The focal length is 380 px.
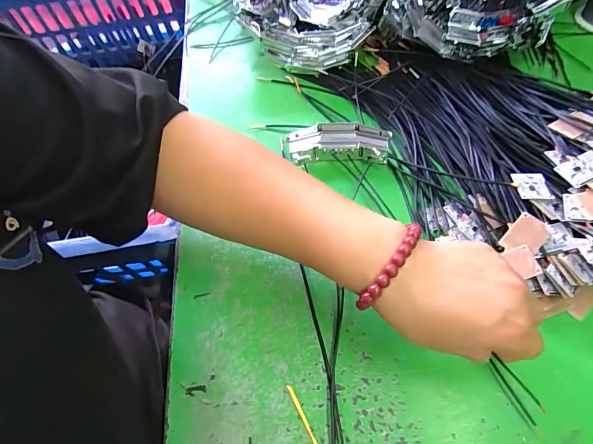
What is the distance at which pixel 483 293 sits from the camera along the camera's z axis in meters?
0.21

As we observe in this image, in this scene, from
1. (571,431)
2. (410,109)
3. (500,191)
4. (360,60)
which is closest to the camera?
(571,431)

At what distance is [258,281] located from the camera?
326 mm

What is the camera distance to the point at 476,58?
393mm

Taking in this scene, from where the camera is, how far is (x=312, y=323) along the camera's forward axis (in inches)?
11.85

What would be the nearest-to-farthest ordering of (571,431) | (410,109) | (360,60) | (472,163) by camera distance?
(571,431) → (472,163) → (410,109) → (360,60)

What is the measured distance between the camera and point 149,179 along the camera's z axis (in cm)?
26.7

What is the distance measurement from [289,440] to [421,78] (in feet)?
1.20

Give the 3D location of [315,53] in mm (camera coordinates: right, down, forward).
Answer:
(22, -195, 433)

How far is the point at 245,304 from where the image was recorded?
1.044ft

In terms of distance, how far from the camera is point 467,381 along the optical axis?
0.27 metres

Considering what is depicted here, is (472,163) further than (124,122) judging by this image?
Yes

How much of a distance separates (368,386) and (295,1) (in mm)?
427

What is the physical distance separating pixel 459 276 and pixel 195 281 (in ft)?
0.71

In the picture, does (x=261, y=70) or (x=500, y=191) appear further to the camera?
(x=261, y=70)

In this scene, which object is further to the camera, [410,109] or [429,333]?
[410,109]

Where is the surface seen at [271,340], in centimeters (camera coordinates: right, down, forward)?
(-2.0, 9.3, 30.0)

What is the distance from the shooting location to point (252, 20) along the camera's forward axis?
432 mm

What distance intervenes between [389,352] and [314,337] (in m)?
0.06

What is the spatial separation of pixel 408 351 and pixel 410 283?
3.59 inches

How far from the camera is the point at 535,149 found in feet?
1.06

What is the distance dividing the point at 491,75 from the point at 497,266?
25.3 centimetres

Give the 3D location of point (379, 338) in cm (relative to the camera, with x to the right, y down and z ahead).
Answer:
(6.5, 9.1, 29.0)
